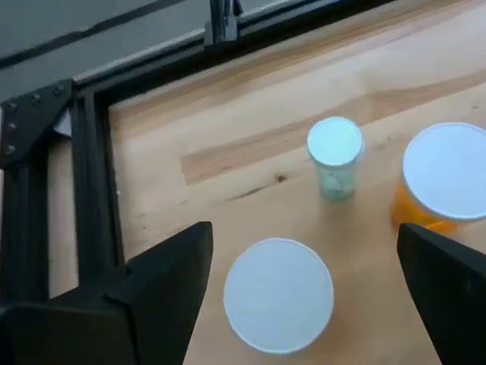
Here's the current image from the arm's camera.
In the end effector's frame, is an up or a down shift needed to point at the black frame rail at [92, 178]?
down
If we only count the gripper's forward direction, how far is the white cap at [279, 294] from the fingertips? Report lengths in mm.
15
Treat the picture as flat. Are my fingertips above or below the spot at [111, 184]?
below
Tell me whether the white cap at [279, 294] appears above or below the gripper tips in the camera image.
below
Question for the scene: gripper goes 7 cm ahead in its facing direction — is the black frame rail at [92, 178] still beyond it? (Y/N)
Y
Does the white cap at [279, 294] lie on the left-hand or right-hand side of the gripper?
left
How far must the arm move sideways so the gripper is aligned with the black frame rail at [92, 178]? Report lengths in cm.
left 14.4
